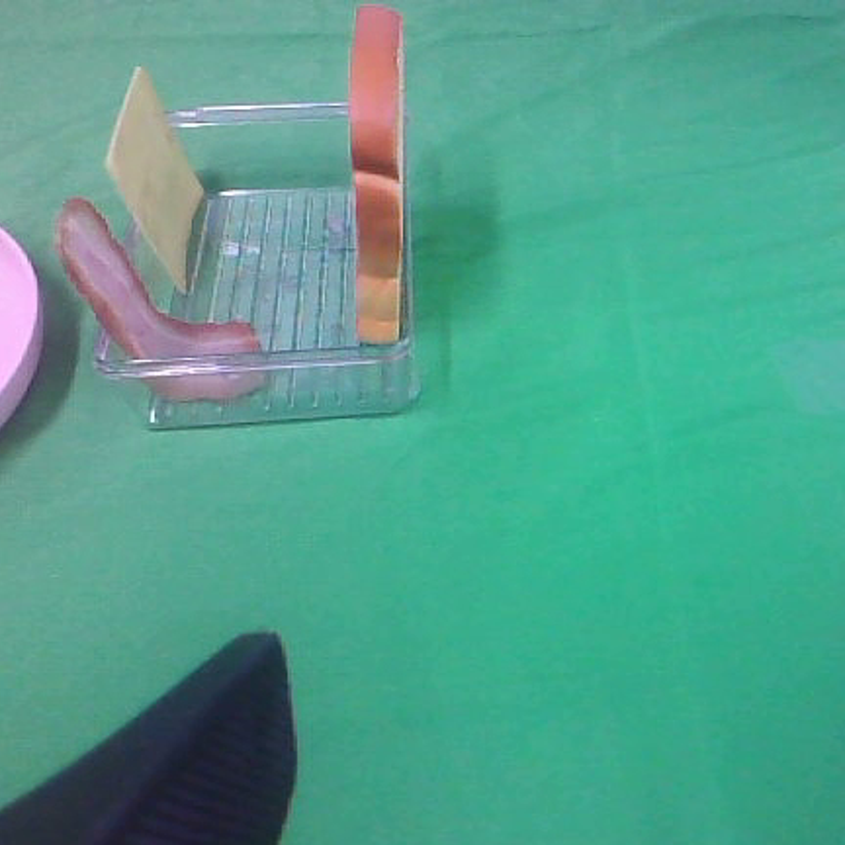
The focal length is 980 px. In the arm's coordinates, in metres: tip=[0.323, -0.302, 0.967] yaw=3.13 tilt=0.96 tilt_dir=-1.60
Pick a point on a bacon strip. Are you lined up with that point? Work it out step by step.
Bacon strip: pixel (100, 268)
Spot straight below the gripper: below the image
Offset right in the image ≈ -0.184 m
Offset up in the image ≈ 0.253 m
Image right, in the arm's axes = (cos(yaw), sin(yaw)) = (cos(3.13), sin(3.13)) = (-1.000, 0.012)
Image up, in the arm's axes = (-sin(yaw), cos(yaw)) = (-0.012, -1.000)
Move = offset right · image right + offset up · image up = -0.184 · (-1.000, 0.012) + 0.253 · (-0.012, -1.000) = (0.181, -0.255) m
Goal = tip + move = (0.323, -0.302) + (0.181, -0.255) = (0.504, -0.557) m
Distance to move = √(0.181² + (-0.255)²) = 0.313 m
Lined up (within 0.02 m)? 0.313 ≥ 0.02, so no
